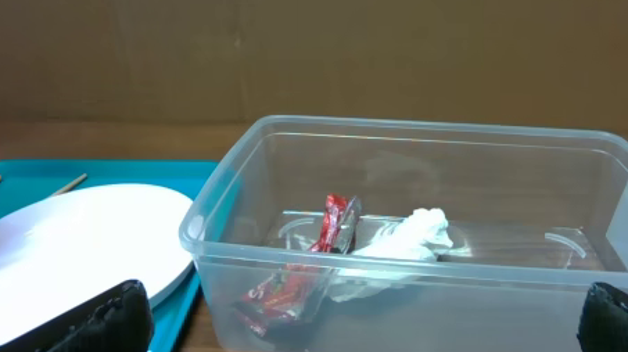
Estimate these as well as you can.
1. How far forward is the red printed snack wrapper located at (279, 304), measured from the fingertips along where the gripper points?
13.4 centimetres
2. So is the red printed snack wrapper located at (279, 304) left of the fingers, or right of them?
left
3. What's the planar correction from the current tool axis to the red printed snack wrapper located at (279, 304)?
left 5.2 centimetres / down 13.1 centimetres
